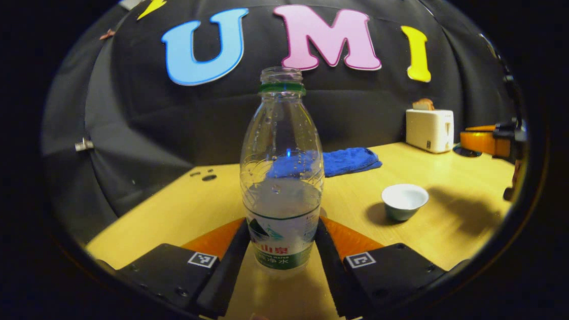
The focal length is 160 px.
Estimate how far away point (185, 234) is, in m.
0.21
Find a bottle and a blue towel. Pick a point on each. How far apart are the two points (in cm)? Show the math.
Bottle: at (281, 155), depth: about 9.2 cm
Blue towel: at (353, 160), depth: about 40.3 cm
Difference in the image plane: about 20.2 cm
Depth difference = 40.3 - 9.2 = 31.1 cm
Straight-line distance = sqrt(difference in the image plane^2 + depth difference^2) = sqrt(20.2^2 + 31.1^2) = 37.1 cm
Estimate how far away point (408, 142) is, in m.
0.51
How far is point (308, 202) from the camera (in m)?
0.10
